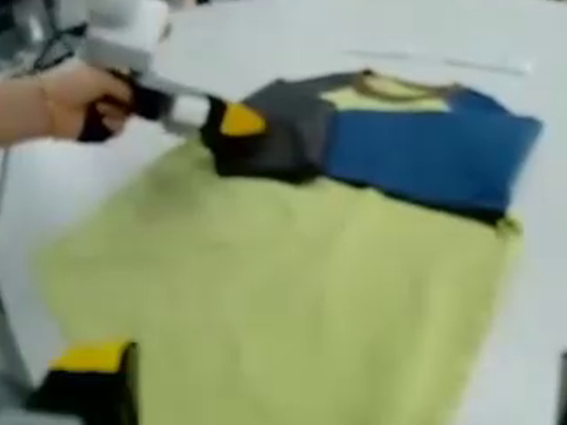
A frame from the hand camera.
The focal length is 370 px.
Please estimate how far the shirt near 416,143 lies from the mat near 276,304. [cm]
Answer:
18.6 centimetres or so.
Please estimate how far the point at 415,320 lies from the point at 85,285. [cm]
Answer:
25.4 centimetres or so.
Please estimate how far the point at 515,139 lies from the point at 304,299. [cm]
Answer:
22.3 centimetres or so.
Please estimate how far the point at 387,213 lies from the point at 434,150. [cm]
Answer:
8.3 centimetres or so.
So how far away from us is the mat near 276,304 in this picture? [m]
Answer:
0.221 metres from the camera.
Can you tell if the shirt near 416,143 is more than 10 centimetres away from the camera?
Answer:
Yes.
